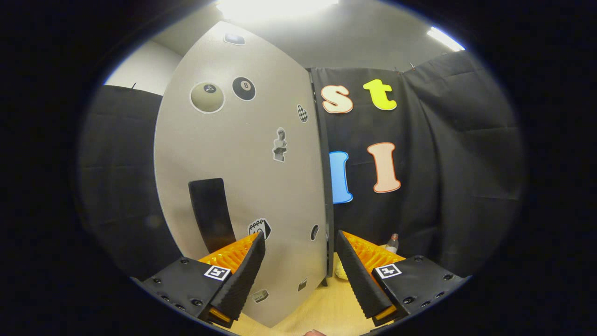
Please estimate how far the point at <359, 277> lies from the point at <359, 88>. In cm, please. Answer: 99.3 cm.
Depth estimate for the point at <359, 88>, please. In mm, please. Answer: 739 mm.
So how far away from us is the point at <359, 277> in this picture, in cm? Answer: 7.2 cm.
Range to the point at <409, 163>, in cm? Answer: 68.7 cm.
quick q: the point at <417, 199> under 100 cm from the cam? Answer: Yes.
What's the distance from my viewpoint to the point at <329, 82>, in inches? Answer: 30.4 in.
